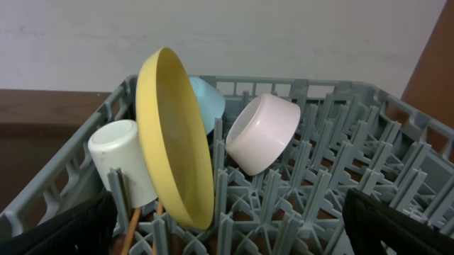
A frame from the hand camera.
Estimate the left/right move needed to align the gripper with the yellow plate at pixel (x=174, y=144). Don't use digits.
Left: sixty-three millimetres
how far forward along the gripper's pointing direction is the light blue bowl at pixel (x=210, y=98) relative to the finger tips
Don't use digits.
Two hundred fifty-seven millimetres
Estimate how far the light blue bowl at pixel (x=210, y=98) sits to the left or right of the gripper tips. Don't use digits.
Left: twenty-four millimetres
